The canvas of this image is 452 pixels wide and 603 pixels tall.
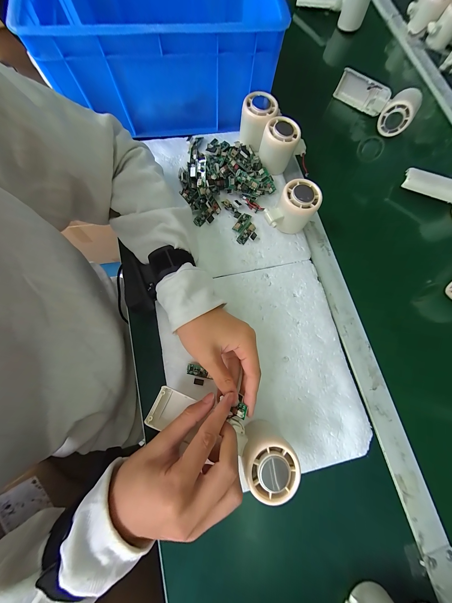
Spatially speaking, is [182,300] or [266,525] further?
[266,525]

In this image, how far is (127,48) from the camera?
0.246m

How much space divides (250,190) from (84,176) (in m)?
0.218

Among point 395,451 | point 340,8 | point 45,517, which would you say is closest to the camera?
point 45,517

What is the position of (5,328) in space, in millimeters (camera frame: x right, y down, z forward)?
(-220, 27, 192)

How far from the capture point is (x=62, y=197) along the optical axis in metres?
0.208

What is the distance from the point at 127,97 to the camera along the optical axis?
0.298 metres

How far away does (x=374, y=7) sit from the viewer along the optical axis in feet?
1.650

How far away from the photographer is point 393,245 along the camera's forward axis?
2.718 feet

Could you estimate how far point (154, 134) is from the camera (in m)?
0.341

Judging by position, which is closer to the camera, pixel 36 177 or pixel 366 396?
pixel 36 177

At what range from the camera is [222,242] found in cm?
29.9

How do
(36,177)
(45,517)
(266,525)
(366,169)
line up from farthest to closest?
1. (366,169)
2. (266,525)
3. (45,517)
4. (36,177)

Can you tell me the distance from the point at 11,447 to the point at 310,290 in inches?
16.08

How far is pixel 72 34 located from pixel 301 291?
0.430 meters

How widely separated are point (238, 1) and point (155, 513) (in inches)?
28.66

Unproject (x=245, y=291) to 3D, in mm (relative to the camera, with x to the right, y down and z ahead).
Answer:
(29, -15, 286)

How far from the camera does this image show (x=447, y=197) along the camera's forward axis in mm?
340

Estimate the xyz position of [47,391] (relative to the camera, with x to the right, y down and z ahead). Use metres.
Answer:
(-0.228, 0.115, 0.244)

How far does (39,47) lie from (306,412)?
0.565 m

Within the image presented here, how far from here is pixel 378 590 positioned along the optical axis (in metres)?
0.215

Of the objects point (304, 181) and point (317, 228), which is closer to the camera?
point (304, 181)

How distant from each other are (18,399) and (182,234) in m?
0.263
